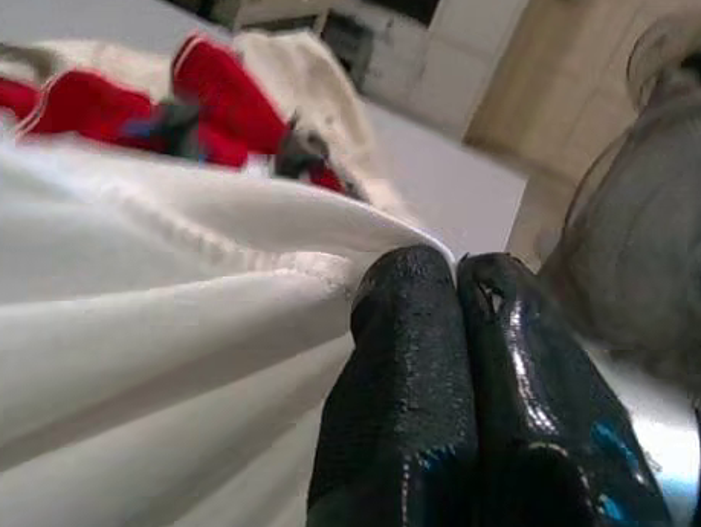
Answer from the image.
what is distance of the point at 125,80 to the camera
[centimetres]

It's roughly 49.4 cm from the lens.

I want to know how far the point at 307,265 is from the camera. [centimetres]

Looks like 10.8 cm.

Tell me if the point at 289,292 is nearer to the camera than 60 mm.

No.

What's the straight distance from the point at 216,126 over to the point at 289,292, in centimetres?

Straight line: 32.3 cm.

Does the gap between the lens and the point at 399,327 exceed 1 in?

Yes.

